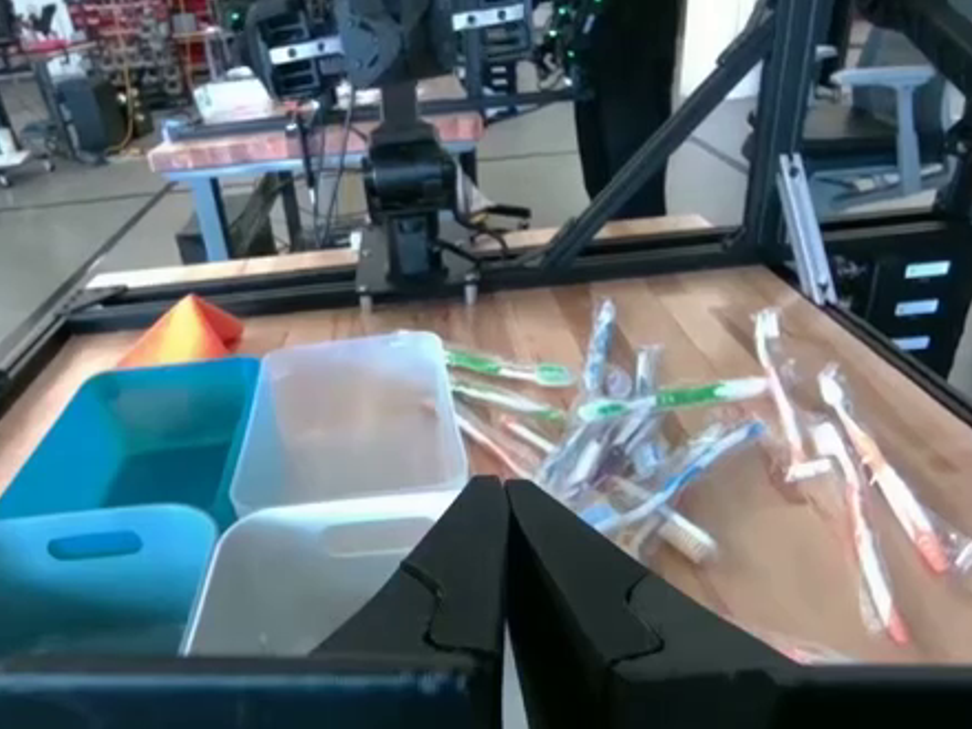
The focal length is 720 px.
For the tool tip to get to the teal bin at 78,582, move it 195 mm left, 156 mm down and 212 mm forward.
